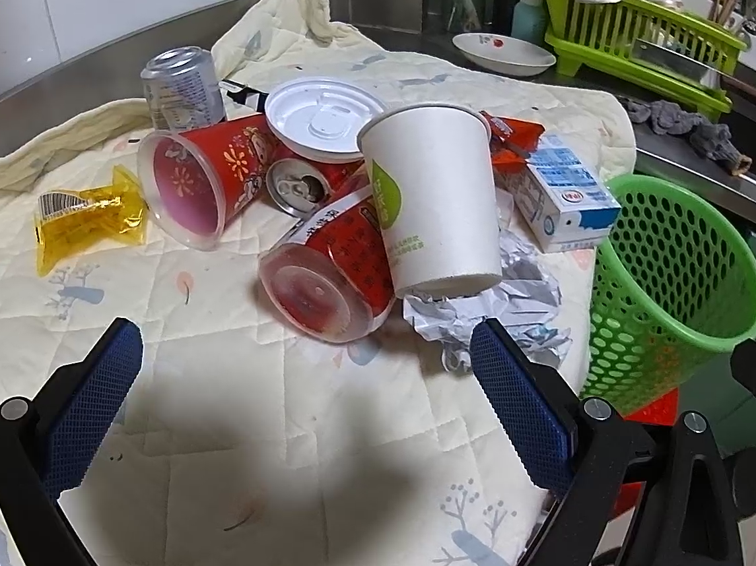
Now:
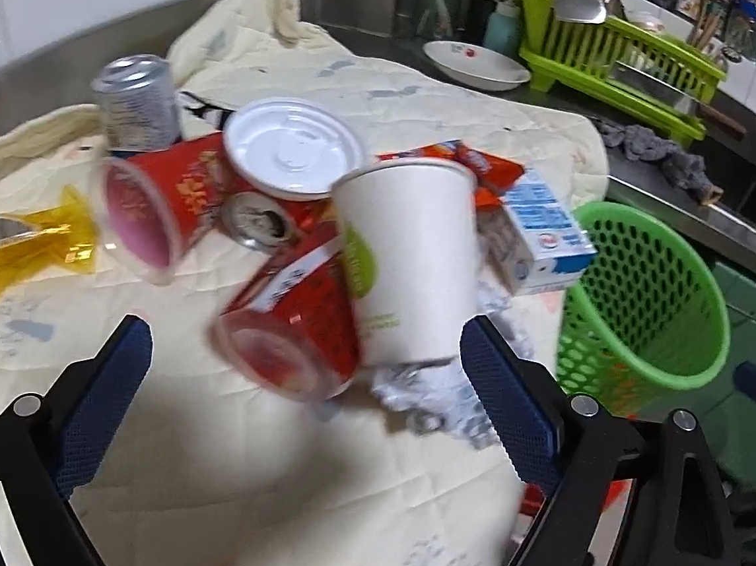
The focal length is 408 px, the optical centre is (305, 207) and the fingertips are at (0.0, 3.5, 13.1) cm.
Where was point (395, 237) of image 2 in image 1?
[416, 169]
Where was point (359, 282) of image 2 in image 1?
[386, 213]
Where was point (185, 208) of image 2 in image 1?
[230, 174]
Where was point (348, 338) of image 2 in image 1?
[381, 271]
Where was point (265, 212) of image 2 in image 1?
[304, 177]
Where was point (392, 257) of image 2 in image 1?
[414, 187]
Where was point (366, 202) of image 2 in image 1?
[388, 141]
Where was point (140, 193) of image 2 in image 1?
[188, 168]
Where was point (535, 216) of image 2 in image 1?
[560, 176]
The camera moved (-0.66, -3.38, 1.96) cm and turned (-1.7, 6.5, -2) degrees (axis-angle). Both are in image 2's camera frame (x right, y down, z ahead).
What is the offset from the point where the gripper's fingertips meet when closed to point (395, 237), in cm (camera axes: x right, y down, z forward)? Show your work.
In image 1: (416, 169)
Lens distortion: small
With the camera's turn undone = (416, 169) rotated by (1.7, -6.5, 2) degrees = (369, 161)
Shift in y = 161 - 237 = -76 px
Pixels from centre = 161 - 207 = -46 px
Depth = (focal length * move down - pixels from centre * move ahead) / shift = (408 * (-3.38) - (-46) * 1.96) / (-76) = (-1379.04 - (-90.16)) / (-76) = -1288.88 / (-76) = 17.0 cm
Right of the camera = (x - centre x) * depth / focal length = (395 - 305) * 17.0 / 408 = 3.8 cm
Down from the camera = (y - centre y) * depth / focal length = (237 - 207) * 17.0 / 408 = 1.2 cm
From the fingertips = (right, down, depth) - fingertips = (3.8, 1.2, 17.0) - (0.0, 3.5, 13.1) = (3.8, -2.3, 3.9) cm
Would closing now pinch that exact spot? no
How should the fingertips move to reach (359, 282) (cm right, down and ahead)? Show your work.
In image 1: (386, 213)
Lens distortion: small
With the camera's turn undone = (386, 213) rotated by (1.7, -6.5, 2) degrees = (339, 203)
Shift in y = 203 - 282 = -79 px
Pixels from centre = 203 - 207 = -4 px
Depth = (focal length * move down - pixels from centre * move ahead) / shift = (408 * (-3.38) - (-4) * 1.96) / (-79) = (-1379.04 - (-7.84)) / (-79) = -1371.2 / (-79) = 17.4 cm
Right of the camera = (x - centre x) * depth / focal length = (359 - 305) * 17.4 / 408 = 2.3 cm
Down from the camera = (y - centre y) * depth / focal length = (282 - 207) * 17.4 / 408 = 3.2 cm
From the fingertips = (right, down, depth) - fingertips = (2.3, 3.2, 17.4) - (0.0, 3.5, 13.1) = (2.3, -0.3, 4.3) cm
Would closing now pinch that exact spot? no
